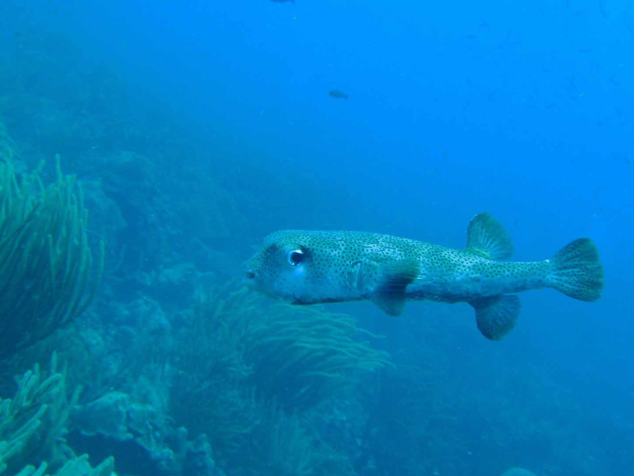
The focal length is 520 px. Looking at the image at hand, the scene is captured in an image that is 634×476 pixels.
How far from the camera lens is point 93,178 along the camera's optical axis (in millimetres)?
12074

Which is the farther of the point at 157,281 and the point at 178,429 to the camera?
the point at 157,281

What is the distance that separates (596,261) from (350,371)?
7.30m

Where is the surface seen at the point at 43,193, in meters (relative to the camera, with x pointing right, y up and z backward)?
(-2.46, 0.40, -4.97)

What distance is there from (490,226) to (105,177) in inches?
443

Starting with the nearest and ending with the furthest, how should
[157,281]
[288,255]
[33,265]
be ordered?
[288,255]
[33,265]
[157,281]

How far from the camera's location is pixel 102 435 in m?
4.62

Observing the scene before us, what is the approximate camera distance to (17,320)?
14.9 ft

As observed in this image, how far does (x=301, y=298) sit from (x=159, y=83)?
42601mm

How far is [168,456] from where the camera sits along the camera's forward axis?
4.81 m

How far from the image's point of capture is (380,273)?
6.76 ft

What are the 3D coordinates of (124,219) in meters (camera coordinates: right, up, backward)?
(-4.08, 0.37, -11.53)

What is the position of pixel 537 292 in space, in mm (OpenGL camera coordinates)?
(15732, -3890, -35288)

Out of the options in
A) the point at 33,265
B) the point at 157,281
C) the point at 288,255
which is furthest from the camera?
the point at 157,281

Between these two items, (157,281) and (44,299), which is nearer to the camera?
(44,299)

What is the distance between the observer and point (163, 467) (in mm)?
4754

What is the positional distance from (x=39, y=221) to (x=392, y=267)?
12.7 feet

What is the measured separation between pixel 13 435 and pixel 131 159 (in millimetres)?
10202

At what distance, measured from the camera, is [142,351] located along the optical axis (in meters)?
7.41

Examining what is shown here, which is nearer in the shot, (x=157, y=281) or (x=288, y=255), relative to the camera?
(x=288, y=255)

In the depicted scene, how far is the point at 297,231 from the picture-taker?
7.10 ft

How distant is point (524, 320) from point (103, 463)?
85.0ft

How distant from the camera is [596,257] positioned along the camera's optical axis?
7.79ft
